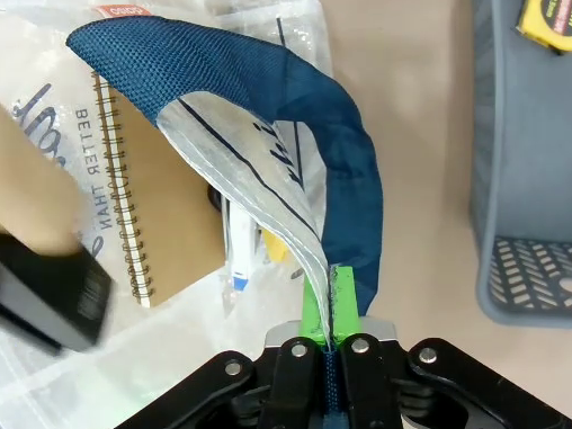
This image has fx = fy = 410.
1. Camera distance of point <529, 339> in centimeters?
About 35.8 centimeters
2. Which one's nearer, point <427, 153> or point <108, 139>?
Point <108, 139>
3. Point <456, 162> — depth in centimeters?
About 32.8 centimeters
